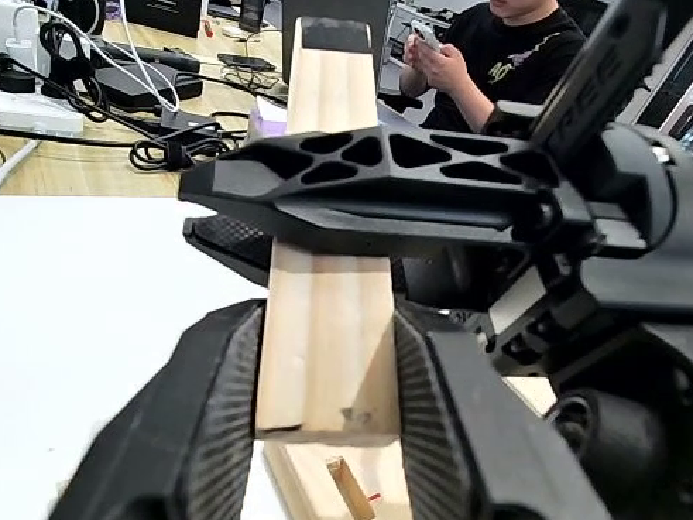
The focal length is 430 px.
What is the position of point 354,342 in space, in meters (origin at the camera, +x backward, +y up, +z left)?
(-0.092, -0.018, -0.002)

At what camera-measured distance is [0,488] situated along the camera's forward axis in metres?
0.203

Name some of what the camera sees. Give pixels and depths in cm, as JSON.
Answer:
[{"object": "bar", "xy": [323, 301], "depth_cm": 9.6}]

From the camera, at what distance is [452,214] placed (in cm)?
10.8

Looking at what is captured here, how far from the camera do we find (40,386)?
255 millimetres

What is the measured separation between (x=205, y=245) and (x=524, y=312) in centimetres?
9.6

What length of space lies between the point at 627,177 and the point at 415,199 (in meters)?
0.059

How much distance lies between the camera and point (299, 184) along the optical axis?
10.3cm

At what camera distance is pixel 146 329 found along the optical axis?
0.320m

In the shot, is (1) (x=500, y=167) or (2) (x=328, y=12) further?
(2) (x=328, y=12)

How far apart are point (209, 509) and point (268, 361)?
1.31 inches

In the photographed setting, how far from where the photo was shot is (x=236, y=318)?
0.280 feet

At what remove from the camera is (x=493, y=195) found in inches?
4.29

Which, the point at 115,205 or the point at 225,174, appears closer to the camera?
the point at 225,174

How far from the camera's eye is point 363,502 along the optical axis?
0.754ft

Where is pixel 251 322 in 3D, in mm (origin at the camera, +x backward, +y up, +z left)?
(-87, -13, 20)

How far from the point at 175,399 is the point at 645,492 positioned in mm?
112

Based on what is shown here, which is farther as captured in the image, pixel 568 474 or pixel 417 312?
pixel 417 312
